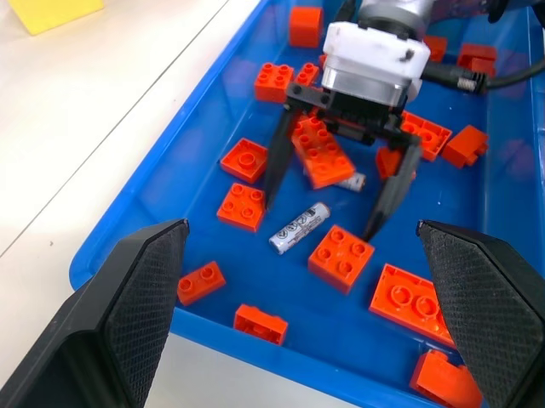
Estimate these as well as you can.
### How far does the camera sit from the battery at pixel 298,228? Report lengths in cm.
It's roughly 22.3 cm from the lens.

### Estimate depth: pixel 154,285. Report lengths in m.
It's 0.074 m away.

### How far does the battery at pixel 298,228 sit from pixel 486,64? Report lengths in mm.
Approximately 241 mm.

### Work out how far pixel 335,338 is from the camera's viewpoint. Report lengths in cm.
It's about 19.5 cm away.

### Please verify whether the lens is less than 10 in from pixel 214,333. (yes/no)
Yes

